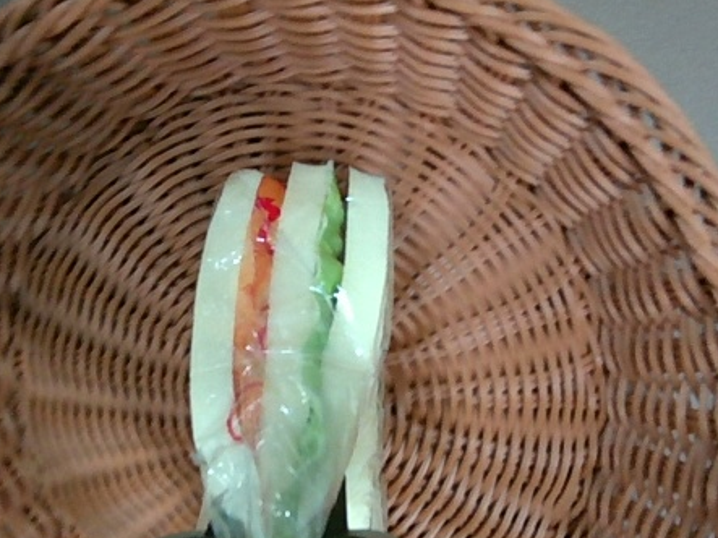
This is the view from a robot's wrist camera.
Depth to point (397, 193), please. 21.1 cm
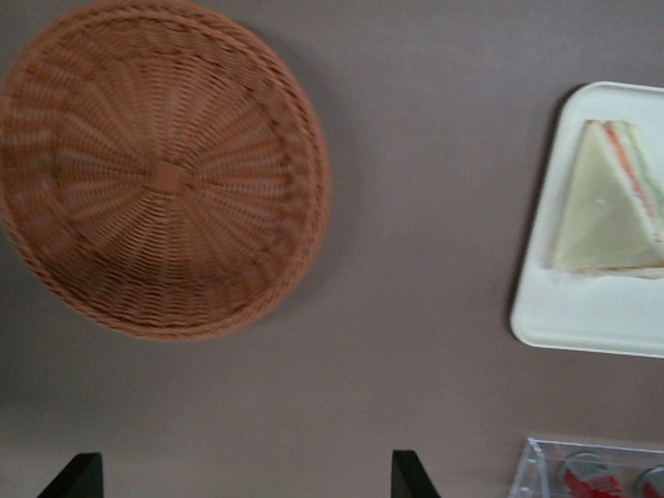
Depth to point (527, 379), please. 55.3 cm
